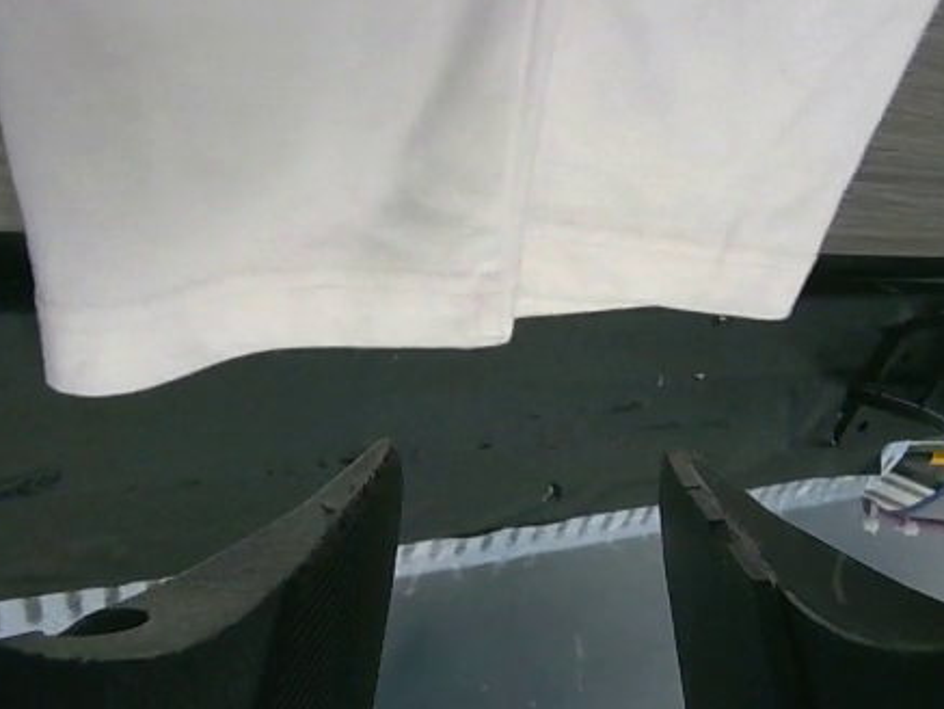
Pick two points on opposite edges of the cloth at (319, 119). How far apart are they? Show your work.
True size ~ 23.7 cm
Edge pixels: (3, 119), (878, 119)
Size in the image = 878 - 3 = 875 px
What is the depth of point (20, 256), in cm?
19.2
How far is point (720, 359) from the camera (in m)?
0.318
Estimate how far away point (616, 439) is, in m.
0.323
